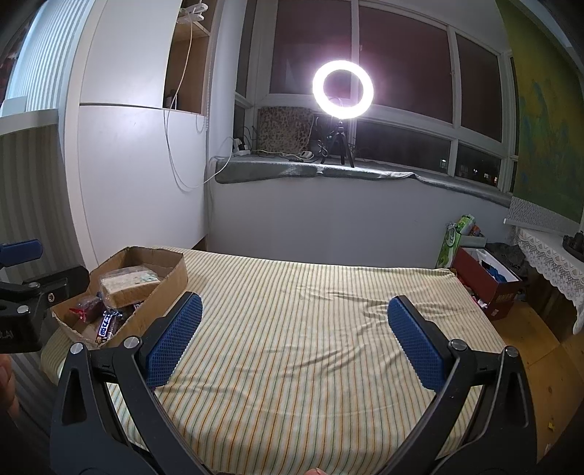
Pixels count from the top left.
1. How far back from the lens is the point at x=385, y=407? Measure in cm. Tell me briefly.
Along the camera's viewing axis, the point at x=385, y=407 is 18.8 centimeters out.
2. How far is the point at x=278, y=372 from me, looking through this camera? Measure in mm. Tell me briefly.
The point at x=278, y=372 has a depth from the camera of 245 millimeters.
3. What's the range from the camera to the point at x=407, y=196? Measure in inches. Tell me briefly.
Looking through the camera, the point at x=407, y=196 is about 32.7 inches away.
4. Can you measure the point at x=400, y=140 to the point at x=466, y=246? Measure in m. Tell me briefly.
The point at x=400, y=140 and the point at x=466, y=246 are 0.975 meters apart.
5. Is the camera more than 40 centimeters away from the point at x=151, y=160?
yes
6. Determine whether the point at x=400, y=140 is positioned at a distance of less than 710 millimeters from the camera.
no
